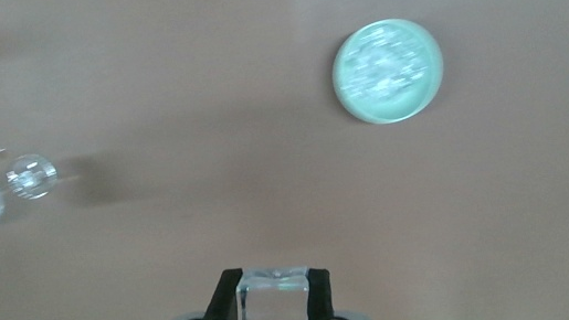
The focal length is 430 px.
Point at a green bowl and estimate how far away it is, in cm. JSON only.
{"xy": [387, 70], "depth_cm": 58.0}
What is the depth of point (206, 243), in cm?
67.5
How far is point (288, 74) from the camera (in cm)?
61.3
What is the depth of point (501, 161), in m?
0.634
